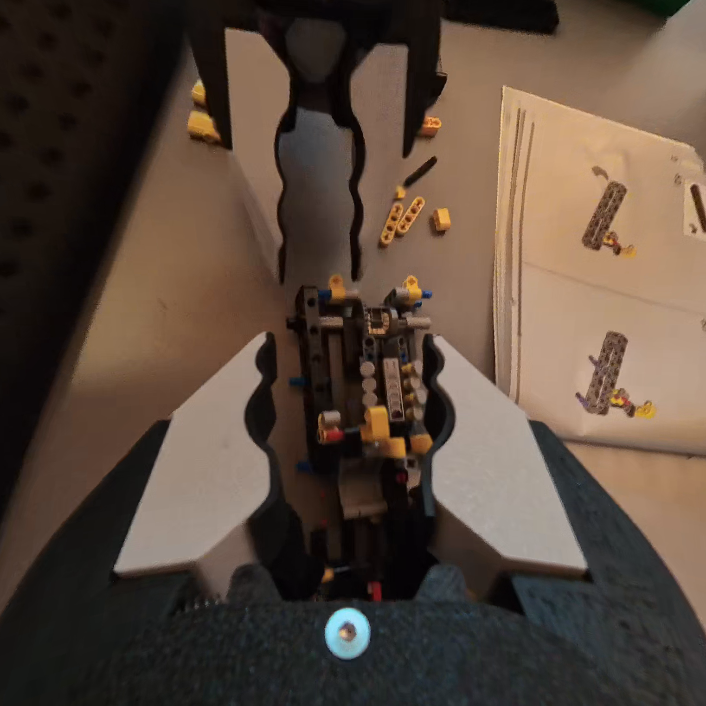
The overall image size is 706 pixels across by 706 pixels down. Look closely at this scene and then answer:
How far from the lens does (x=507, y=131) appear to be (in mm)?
300

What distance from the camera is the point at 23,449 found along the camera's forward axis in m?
0.183

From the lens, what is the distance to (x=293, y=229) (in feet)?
0.804

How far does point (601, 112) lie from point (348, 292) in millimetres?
290

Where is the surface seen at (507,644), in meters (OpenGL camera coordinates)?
(0.020, -0.038, -0.046)

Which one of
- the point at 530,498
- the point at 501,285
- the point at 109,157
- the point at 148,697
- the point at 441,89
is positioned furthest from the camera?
the point at 441,89

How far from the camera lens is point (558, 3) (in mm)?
340

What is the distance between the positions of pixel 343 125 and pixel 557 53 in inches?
10.29

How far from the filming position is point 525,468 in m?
0.077

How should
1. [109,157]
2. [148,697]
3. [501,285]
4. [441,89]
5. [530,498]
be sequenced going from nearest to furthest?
[148,697]
[530,498]
[109,157]
[501,285]
[441,89]

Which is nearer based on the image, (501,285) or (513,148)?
(501,285)

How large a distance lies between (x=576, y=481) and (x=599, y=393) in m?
0.214

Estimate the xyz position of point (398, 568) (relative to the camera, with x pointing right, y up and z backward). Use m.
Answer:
(0.024, -0.111, -0.184)

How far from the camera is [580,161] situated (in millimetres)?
307

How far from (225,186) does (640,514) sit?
1.159 feet

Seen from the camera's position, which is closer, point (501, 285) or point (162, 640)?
point (162, 640)

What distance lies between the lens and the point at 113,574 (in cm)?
5.8

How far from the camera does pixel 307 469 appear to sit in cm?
20.4

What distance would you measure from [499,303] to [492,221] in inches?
2.55

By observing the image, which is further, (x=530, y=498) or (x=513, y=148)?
(x=513, y=148)

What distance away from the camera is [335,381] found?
21.7 cm

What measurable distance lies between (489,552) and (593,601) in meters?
0.016

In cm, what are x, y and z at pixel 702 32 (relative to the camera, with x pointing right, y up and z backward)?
(33.5, 30.5, -37.6)
